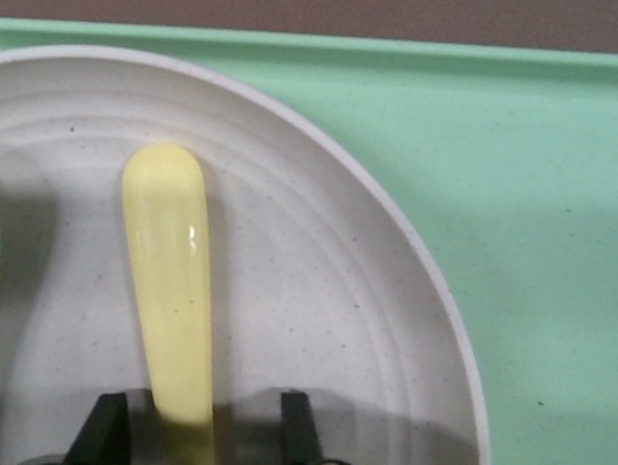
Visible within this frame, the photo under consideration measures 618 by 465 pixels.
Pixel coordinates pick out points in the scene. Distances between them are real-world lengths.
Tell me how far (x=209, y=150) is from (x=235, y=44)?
0.096 feet

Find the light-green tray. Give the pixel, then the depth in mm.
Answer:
(580, 223), 167 mm

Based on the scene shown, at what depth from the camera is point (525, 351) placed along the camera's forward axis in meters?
0.167

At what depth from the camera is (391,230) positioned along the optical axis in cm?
14.3

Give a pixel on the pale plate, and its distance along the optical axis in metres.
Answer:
(361,253), 0.157 metres

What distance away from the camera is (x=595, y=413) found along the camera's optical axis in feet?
0.553

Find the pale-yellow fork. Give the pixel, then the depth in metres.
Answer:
(168,275), 0.146 metres

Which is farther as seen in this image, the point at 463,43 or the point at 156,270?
the point at 463,43

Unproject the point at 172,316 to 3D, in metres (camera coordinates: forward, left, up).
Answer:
(0.147, 0.035, -0.021)

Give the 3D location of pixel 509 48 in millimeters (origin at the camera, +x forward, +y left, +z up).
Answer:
(159, -52, 49)

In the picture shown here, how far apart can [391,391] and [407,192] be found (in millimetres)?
53

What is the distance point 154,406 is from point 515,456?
0.323 feet

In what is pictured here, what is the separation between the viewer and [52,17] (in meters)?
0.162

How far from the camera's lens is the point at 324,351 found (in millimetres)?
163

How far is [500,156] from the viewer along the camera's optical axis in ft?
0.544

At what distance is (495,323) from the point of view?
0.547 feet

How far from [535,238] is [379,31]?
0.071m

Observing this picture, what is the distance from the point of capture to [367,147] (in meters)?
0.164
